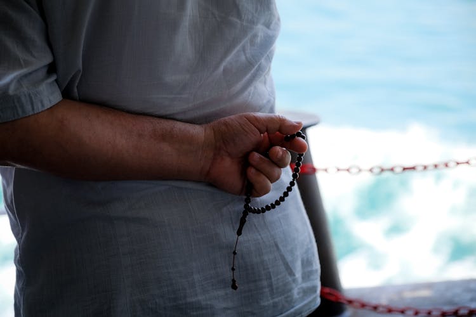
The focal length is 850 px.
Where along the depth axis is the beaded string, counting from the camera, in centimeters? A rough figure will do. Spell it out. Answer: ninety-nine centimetres
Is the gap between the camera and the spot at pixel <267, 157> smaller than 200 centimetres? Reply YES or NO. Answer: YES
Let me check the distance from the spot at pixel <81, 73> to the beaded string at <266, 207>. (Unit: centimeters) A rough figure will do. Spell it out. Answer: twenty-seven centimetres
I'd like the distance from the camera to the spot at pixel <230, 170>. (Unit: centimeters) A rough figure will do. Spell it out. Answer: ninety-six centimetres
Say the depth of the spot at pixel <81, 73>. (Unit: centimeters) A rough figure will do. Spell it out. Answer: eighty-nine centimetres
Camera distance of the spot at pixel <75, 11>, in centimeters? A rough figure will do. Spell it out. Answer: eighty-seven centimetres
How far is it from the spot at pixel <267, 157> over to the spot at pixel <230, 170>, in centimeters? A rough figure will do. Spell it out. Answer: five centimetres
